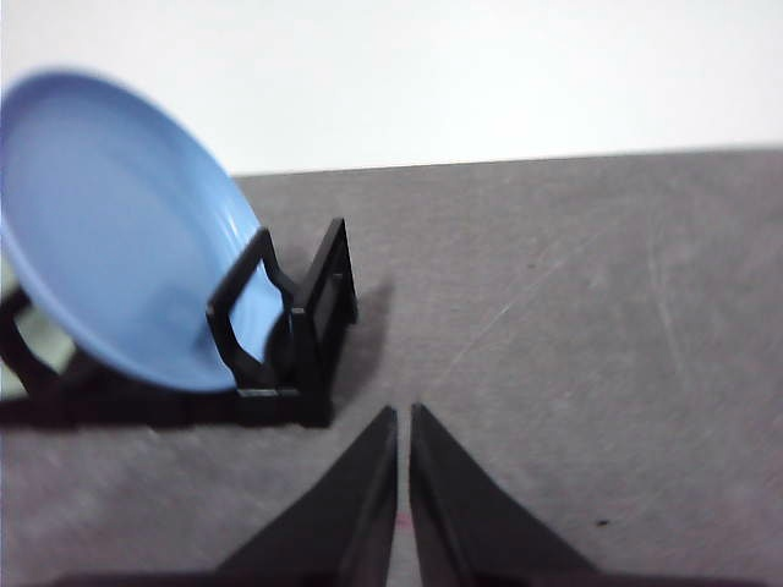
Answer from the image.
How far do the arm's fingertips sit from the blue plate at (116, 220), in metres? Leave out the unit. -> 0.270
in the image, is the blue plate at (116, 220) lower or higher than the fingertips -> higher
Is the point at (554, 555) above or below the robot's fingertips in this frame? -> below
